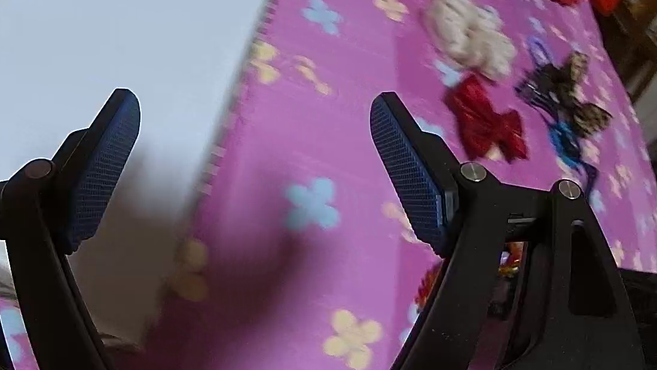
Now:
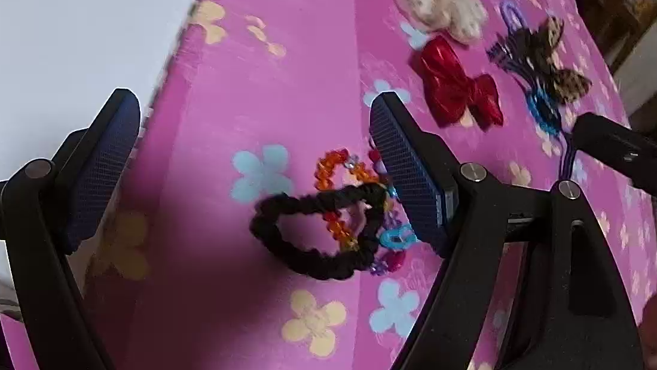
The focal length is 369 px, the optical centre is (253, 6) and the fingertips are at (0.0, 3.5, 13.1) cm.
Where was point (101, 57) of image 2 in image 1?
[158, 93]
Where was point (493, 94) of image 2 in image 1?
[518, 129]
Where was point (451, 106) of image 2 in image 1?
[480, 142]
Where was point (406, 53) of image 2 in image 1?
[440, 91]
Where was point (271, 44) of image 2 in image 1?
[320, 83]
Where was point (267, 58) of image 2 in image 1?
[316, 97]
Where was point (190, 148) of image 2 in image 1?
[247, 181]
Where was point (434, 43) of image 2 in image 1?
[466, 81]
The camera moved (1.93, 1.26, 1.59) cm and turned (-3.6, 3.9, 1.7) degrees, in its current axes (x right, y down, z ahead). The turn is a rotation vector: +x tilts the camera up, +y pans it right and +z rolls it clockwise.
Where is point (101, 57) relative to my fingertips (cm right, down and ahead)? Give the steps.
In image 1: (158, 93)
Lens distortion: too large to triangulate
Depth by eye ≈ 19.8 cm
Right of the camera ≈ -8.8 cm
Down from the camera ≈ 2.9 cm
Offset = (right, down, depth) - fingertips = (-8.8, 2.9, 19.8) - (0.0, 3.5, 13.1) = (-8.8, -0.6, 6.7) cm
Would closing now pinch that exact spot? no
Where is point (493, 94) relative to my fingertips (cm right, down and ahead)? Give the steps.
In image 1: (518, 129)
Lens distortion: too large to triangulate
Depth by eye ≈ 27.7 cm
Right of the camera ≈ 21.8 cm
Down from the camera ≈ 8.0 cm
Offset = (right, down, depth) - fingertips = (21.8, 8.0, 27.7) - (0.0, 3.5, 13.1) = (21.8, 4.5, 14.6) cm
Would closing now pinch that exact spot? no
